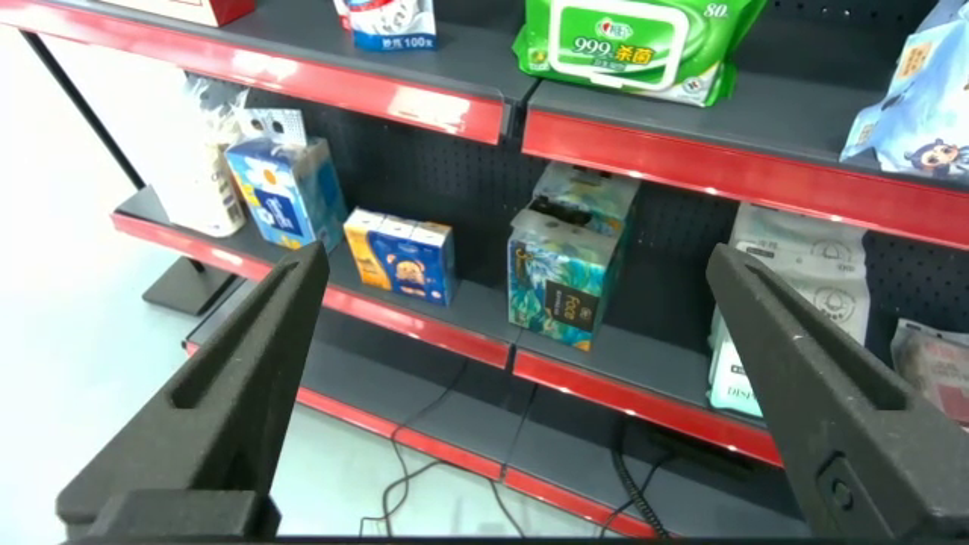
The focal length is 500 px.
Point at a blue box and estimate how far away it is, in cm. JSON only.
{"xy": [283, 174], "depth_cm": 72.6}
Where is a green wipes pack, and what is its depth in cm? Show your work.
Position in the image: (647, 47)
Edges: (515, 52), (732, 52)
Size in pixels = 732 - 515 = 217 px
Actual size ≈ 19.2 cm
Distance = focal length × actual size / size in pixels = 500 × 19.2 / 217 = 44.2 cm
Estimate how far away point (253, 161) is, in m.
0.74
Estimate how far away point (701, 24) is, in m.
0.39
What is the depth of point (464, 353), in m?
0.76
